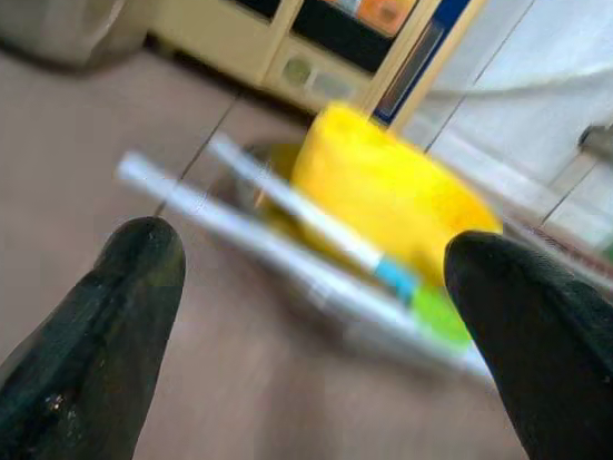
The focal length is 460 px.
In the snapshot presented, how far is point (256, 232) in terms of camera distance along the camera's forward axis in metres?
0.152

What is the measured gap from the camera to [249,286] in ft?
0.600

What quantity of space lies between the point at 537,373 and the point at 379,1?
11.51 inches

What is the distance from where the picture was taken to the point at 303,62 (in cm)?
32.5

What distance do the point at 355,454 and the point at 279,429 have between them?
2.7cm

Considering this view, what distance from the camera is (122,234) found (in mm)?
91

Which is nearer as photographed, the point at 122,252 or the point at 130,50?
the point at 122,252

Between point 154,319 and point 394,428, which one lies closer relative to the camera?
point 154,319

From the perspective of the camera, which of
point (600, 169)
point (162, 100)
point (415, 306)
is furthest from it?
point (600, 169)

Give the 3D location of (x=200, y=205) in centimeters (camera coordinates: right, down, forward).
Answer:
(-3.5, -0.8, 14.9)

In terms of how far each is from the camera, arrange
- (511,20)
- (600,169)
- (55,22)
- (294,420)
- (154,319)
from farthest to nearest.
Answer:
(600,169) > (511,20) > (55,22) > (294,420) > (154,319)

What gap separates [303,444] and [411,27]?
0.284m

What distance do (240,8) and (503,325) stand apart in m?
0.288

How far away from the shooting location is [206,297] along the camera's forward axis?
0.548 ft

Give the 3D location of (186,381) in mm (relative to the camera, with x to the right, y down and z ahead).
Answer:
(-36, 46, 135)

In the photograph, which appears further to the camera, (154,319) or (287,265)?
(287,265)

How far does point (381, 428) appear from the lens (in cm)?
15.8

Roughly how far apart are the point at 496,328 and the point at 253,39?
11.18 inches

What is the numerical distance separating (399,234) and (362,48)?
19.3cm

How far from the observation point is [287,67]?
326 millimetres

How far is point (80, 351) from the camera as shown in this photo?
0.195 feet

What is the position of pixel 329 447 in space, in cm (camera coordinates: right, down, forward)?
(0.7, 6.9, 14.3)

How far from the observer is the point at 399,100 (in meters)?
0.347
